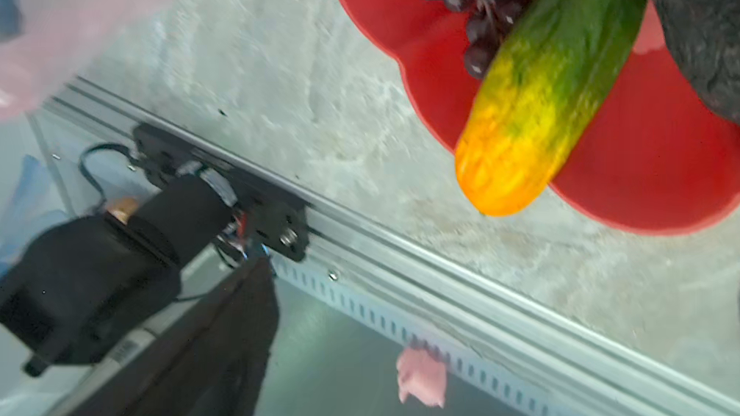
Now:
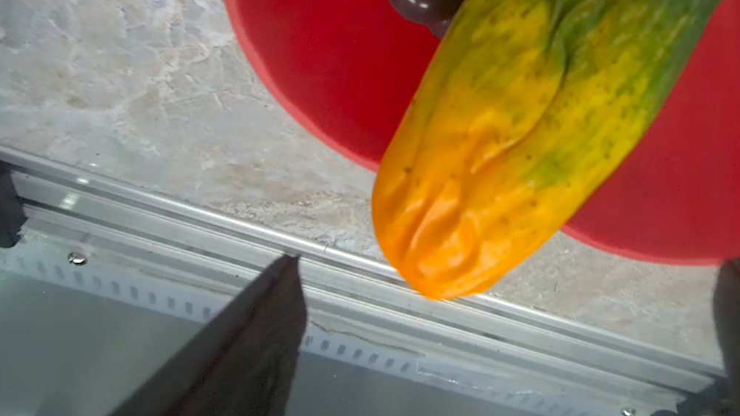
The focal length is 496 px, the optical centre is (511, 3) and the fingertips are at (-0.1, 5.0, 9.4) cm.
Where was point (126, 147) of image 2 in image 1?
[362, 187]
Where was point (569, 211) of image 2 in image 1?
[530, 155]
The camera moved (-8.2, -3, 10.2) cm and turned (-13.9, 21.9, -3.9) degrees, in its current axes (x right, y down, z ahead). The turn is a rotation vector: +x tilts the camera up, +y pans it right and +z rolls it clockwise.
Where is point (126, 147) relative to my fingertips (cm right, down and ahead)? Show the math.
In image 1: (362, 187)
Lens distortion: small, but non-square pixels can throw off triangulation
Depth ≈ 22.6 cm
Right of the camera ≈ -17.5 cm
Down from the camera ≈ 6.1 cm
Offset = (right, down, depth) - fingertips = (-17.5, 6.1, 22.6) - (-0.1, 5.0, 9.4) = (-17.4, 1.1, 13.2) cm
Between the fingers? no
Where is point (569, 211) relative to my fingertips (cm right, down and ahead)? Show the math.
In image 1: (530, 155)
Lens distortion: small
Corrected for the turn = (530, 155) rotated by (13.9, -21.9, 3.9) degrees = (329, 29)
Disparity in x = 329 - 569 = -240 px
Pixels from centre = 329 - 511 = -182 px
Depth = (focal length * move right - pixels from centre * move ahead) / disparity = (496 * (-8.2) - (-182) * 10.2) / (-240) = (-4067.2 - (-1856.4)) / (-240) = -2210.8 / (-240) = 9.2 cm
Right of the camera ≈ 1.1 cm
Down from the camera ≈ 3.6 cm
Offset = (right, down, depth) - fingertips = (1.1, 3.6, 9.2) - (-0.1, 5.0, 9.4) = (1.2, -1.4, -0.2) cm
Between the fingers? maybe
